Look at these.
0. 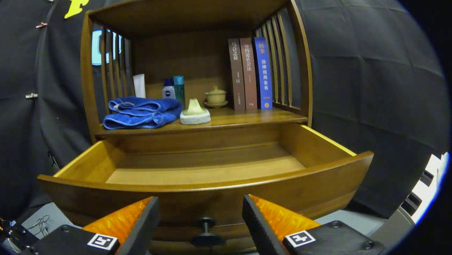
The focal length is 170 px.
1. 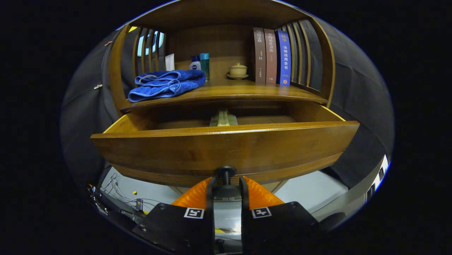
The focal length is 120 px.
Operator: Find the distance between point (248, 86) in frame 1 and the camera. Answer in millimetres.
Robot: 289 millimeters.
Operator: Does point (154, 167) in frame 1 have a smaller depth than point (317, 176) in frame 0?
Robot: Yes.
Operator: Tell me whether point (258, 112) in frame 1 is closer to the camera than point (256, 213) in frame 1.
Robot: No.
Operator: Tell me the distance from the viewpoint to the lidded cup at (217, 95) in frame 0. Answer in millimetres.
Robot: 601 millimeters.
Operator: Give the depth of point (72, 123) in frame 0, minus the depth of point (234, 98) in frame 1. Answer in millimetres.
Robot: 668 millimeters.
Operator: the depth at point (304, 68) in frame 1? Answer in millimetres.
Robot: 261 millimeters.
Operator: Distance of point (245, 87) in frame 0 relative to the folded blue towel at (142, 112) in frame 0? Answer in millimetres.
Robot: 327 millimeters.
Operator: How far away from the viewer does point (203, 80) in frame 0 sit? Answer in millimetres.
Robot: 676 millimeters.
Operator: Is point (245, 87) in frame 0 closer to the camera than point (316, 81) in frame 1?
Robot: No.
